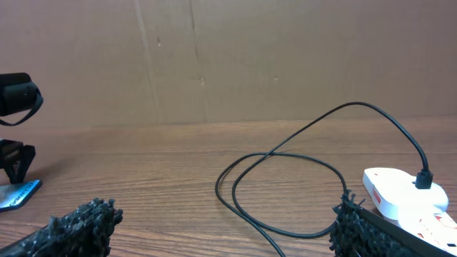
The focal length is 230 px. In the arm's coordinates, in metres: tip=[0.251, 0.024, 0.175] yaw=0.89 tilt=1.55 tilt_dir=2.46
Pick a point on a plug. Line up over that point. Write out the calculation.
Plug: at (424, 178)
Spot straight below the gripper: below the image
Error right in the image ≈ 0.218 m
Error up in the image ≈ 0.144 m
Image right, in the arm's axes = (cos(yaw), sin(yaw)) = (cos(0.89), sin(0.89)) = (0.629, 0.777)
Image up, in the arm's axes = (-sin(yaw), cos(yaw)) = (-0.777, 0.629)
Move = error right * image right + error up * image up = 0.218 * (0.629, 0.777) + 0.144 * (-0.777, 0.629) = (0.025, 0.260) m
Target = tip + move = (0.251, 0.024) + (0.025, 0.260) = (0.276, 0.284) m
Distance to move = sqrt(0.025^2 + 0.260^2) = 0.261 m
Lined up before the move (within 0.02 m)? 0.261 >= 0.02, so no
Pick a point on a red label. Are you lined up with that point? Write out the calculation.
Red label: at (375, 192)
Spot straight below the gripper: below the image
Error right in the image ≈ 0.178 m
Error up in the image ≈ 0.163 m
Image right, in the arm's axes = (cos(yaw), sin(yaw)) = (cos(0.89), sin(0.89)) = (0.629, 0.777)
Image up, in the arm's axes = (-sin(yaw), cos(yaw)) = (-0.777, 0.629)
Move = error right * image right + error up * image up = 0.178 * (0.629, 0.777) + 0.163 * (-0.777, 0.629) = (-0.015, 0.241) m
Target = tip + move = (0.251, 0.024) + (-0.015, 0.241) = (0.236, 0.265) m
Distance to move = sqrt((-0.015)^2 + 0.241^2) = 0.241 m
Lined up (within 0.02 m)? 0.241 >= 0.02, so no
